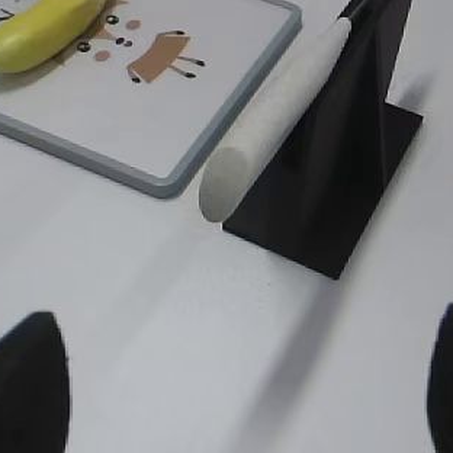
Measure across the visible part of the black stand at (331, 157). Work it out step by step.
True span ~ 16.9 cm
Endpoints: (280, 253), (407, 16)
Span in the image = sqrt((407 - 280)**2 + (253 - 16)**2) = 269 px
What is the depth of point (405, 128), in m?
0.49
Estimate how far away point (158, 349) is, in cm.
38.0
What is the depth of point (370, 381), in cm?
37.5
